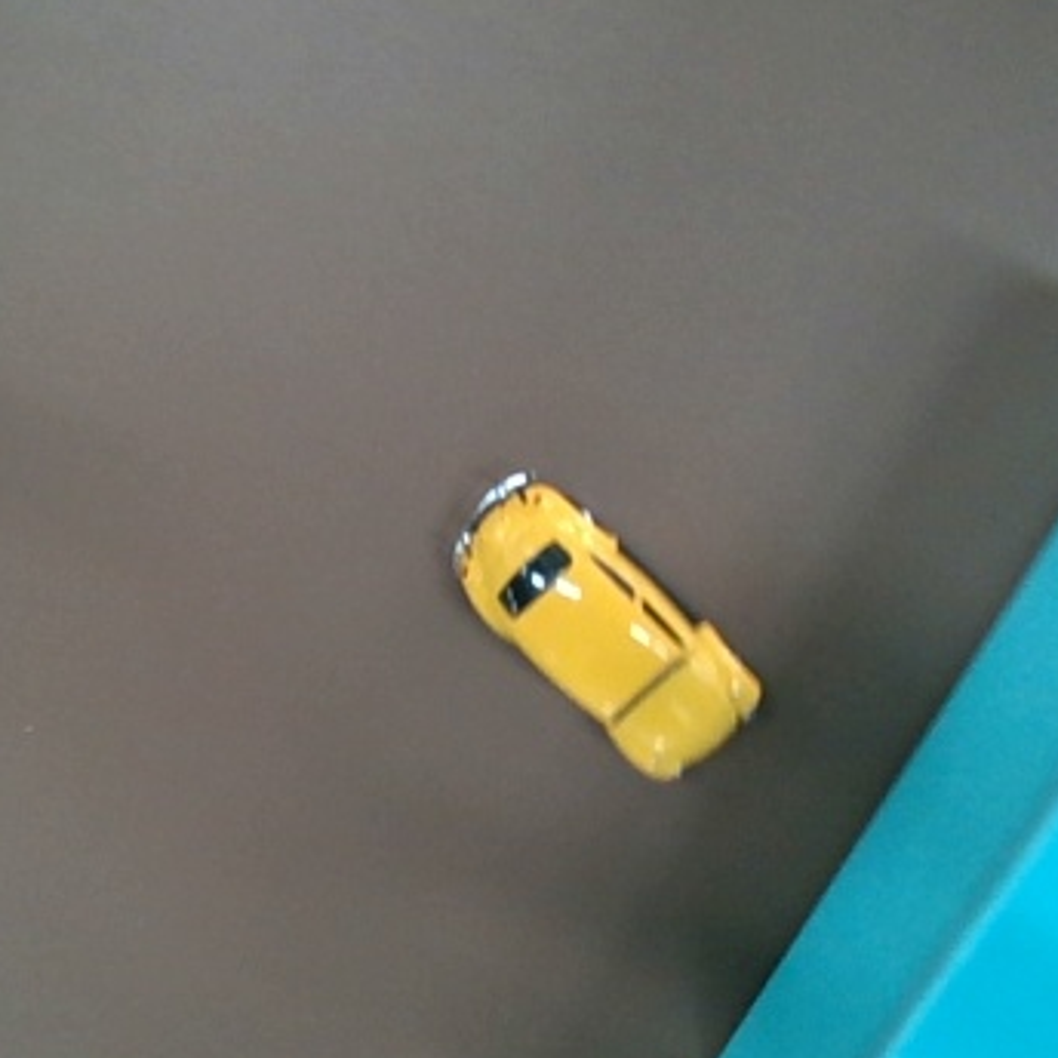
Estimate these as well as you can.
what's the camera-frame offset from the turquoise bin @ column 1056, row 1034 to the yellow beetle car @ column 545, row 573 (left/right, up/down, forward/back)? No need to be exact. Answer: Left: 8 in, then up: 6 in, then back: 2 in
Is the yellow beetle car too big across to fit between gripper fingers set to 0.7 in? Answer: Yes
